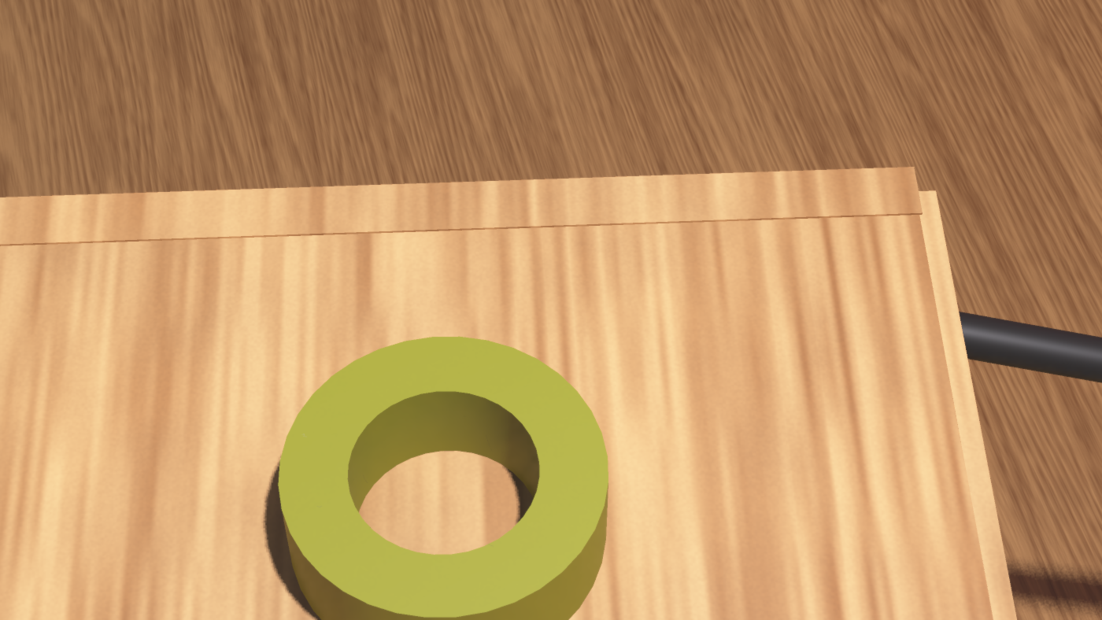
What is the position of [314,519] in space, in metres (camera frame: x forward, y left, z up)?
(0.360, 0.039, -0.034)

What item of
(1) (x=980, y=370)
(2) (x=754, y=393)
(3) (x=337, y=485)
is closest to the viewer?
(3) (x=337, y=485)

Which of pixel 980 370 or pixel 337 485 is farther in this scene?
pixel 980 370

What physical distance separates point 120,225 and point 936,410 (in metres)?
0.158

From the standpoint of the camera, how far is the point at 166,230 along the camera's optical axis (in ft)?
1.375

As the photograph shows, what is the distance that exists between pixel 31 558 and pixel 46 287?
2.29 inches

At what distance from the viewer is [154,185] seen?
0.922m

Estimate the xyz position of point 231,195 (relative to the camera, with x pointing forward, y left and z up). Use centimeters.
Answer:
(42.4, 6.2, 2.2)

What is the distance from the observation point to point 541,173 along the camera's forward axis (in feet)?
3.038

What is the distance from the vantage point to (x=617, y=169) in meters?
0.927

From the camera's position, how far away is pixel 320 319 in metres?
0.408

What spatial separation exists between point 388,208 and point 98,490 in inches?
3.12

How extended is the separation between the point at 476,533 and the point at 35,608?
0.076 m

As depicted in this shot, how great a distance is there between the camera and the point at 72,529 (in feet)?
1.250

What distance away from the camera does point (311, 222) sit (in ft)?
1.379

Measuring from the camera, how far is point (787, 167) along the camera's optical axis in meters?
0.928

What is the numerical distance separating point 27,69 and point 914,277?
0.630 m

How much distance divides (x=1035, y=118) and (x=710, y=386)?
582mm

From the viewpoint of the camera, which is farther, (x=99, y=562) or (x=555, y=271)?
(x=555, y=271)

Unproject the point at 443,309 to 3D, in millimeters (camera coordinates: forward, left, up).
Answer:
(409, 20, 0)

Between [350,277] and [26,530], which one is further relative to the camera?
[350,277]

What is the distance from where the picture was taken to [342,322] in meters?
0.407

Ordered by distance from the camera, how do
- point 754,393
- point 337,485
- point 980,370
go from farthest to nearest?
point 980,370 → point 754,393 → point 337,485
